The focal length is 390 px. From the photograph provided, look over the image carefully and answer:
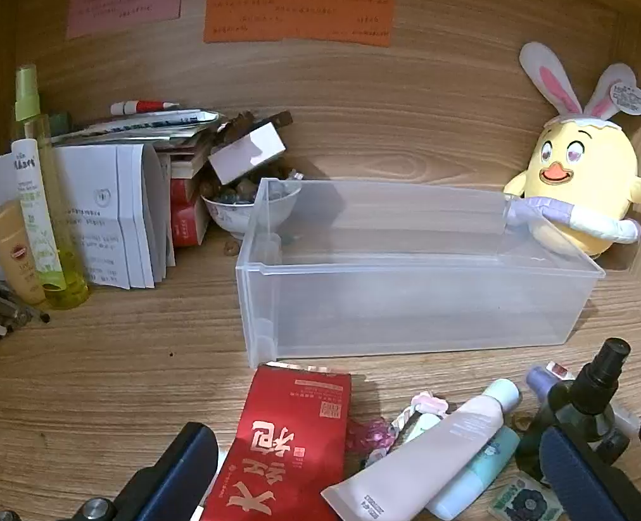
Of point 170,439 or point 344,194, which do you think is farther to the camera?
point 344,194

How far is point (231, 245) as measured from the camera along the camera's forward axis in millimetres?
389

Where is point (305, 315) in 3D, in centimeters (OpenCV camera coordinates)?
(-0.9, 3.4, 23.8)

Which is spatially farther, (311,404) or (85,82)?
(85,82)

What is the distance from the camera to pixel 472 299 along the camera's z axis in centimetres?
24.0

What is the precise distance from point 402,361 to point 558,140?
328 mm

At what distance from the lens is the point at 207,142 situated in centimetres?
36.9

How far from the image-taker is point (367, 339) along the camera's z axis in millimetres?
254

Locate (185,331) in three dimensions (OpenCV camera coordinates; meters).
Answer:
(-0.106, 0.052, 0.287)

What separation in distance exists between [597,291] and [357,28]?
402 millimetres

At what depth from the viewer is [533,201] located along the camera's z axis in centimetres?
38.2

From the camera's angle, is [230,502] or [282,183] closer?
[230,502]

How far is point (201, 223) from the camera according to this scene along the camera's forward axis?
389 millimetres

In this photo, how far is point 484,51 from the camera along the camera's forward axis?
40.4 cm

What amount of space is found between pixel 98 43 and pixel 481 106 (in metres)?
0.478

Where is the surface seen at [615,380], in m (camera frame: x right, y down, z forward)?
(0.135, 0.052, 0.135)

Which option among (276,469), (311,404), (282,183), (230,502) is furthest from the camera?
(282,183)

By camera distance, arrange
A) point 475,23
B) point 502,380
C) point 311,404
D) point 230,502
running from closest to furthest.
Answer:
point 230,502
point 311,404
point 502,380
point 475,23

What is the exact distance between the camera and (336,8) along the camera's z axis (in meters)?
0.374

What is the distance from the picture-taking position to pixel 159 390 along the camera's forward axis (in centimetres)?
23.3

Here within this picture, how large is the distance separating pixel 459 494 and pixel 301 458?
3.15 inches

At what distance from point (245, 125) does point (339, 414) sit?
0.963ft

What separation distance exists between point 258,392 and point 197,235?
0.222 meters
